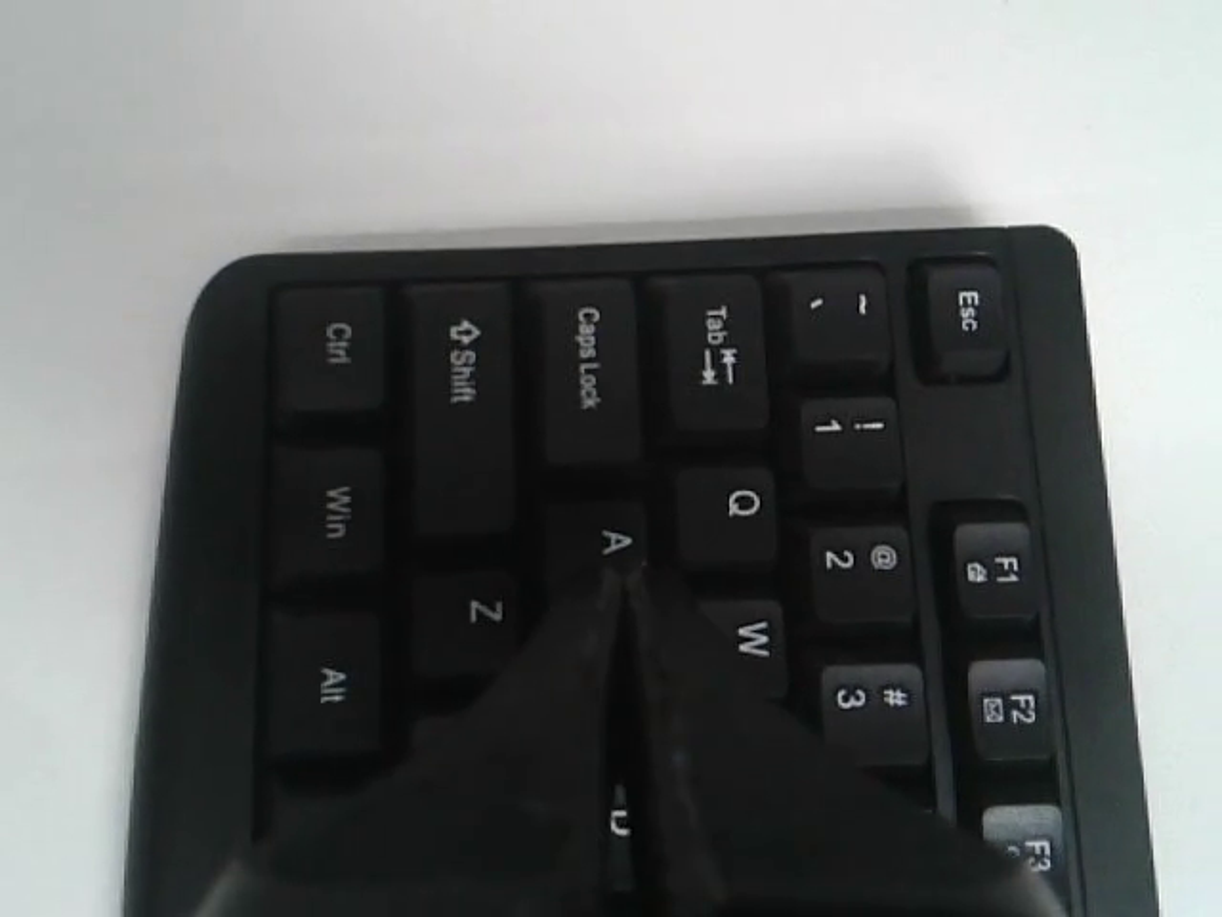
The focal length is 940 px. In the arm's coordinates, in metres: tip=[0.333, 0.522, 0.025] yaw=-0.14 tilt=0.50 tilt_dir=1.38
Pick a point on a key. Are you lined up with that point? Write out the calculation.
Key: pixel (461, 373)
Where the gripper would land: (610, 658)
Gap right in the image ≈ -0.024 m
Gap up in the image ≈ 0.041 m
Image right, in the arm's axes = (cos(yaw), sin(yaw)) = (cos(-0.14), sin(-0.14)) = (0.990, -0.140)
Image up, in the arm's axes = (-sin(yaw), cos(yaw)) = (0.140, 0.990)
Move = gap right × image right + gap up × image up = -0.024 × (0.990, -0.140) + 0.041 × (0.140, 0.990) = (-0.018, 0.044) m
Target = tip + move = (0.333, 0.522) + (-0.018, 0.044) = (0.315, 0.566) m
Distance to move = √((-0.018)² + 0.044²) = 0.048 m
Lined up (within 0.02 m)? 0.048 ≥ 0.02, so no
